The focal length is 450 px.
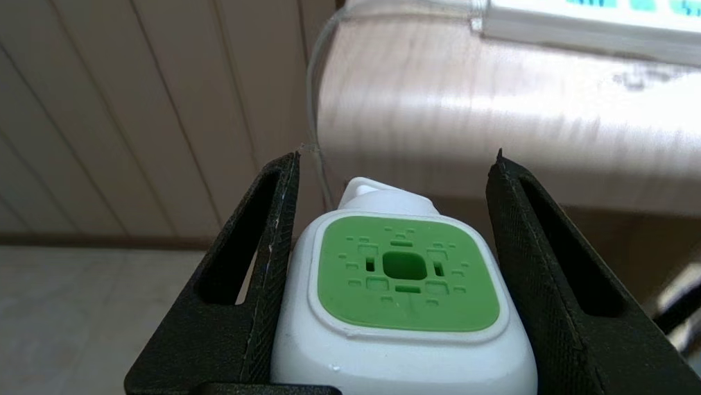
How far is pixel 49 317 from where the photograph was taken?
3.272ft

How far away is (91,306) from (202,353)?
1099 millimetres

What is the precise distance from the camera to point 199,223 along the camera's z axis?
1.00m

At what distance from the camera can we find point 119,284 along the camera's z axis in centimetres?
102.8

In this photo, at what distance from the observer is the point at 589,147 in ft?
0.89

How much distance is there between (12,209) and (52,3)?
0.60m

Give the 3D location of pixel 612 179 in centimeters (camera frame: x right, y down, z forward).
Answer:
(16.5, -1.1, 27.9)

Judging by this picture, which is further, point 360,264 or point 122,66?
point 122,66

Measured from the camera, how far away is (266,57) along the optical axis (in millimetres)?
683

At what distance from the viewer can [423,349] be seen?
0.253 ft

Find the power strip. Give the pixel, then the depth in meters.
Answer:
(611,17), 0.288 meters

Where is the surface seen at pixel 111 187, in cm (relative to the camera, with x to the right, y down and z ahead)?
(-49.4, -2.2, 93.6)

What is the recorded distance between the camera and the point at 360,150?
0.29m

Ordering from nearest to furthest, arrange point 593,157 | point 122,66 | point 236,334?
1. point 236,334
2. point 593,157
3. point 122,66

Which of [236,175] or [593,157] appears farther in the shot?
[236,175]

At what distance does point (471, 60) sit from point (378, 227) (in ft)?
0.80

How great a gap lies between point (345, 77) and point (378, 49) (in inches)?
1.62

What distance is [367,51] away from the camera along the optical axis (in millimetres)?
316
